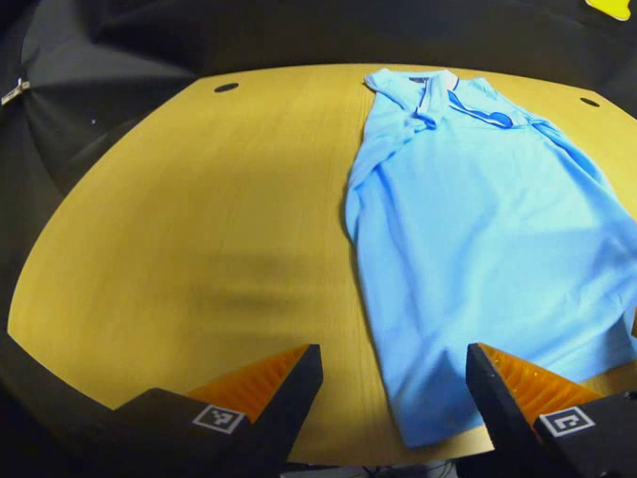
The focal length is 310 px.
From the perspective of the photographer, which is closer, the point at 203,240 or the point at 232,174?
the point at 203,240

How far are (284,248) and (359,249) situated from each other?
0.06 m

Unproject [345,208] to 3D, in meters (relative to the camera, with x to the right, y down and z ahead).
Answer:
(0.022, -0.029, 0.248)

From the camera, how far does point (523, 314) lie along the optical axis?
162mm

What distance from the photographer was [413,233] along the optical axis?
0.730 feet

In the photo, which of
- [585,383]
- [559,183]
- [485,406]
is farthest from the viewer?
[559,183]

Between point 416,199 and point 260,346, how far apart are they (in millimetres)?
183

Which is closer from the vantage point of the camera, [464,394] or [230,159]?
[464,394]

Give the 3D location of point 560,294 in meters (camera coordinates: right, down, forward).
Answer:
(0.171, 0.051, 0.164)

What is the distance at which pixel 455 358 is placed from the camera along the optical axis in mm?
154

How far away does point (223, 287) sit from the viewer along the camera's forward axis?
215mm

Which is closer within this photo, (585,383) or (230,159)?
(585,383)

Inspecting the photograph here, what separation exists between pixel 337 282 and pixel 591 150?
433mm

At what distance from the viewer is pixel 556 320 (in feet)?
0.50

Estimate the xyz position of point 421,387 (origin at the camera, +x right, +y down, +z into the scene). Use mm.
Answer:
(52, 99, 147)

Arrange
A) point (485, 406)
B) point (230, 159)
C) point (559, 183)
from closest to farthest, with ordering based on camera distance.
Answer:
point (485, 406) < point (559, 183) < point (230, 159)

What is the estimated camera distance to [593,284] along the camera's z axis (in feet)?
0.52

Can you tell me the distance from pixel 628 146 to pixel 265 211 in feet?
1.98

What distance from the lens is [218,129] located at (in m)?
0.40

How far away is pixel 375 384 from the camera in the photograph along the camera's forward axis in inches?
6.12

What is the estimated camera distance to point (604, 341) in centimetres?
12.8

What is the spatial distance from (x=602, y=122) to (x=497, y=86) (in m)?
0.25

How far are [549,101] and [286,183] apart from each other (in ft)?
1.86
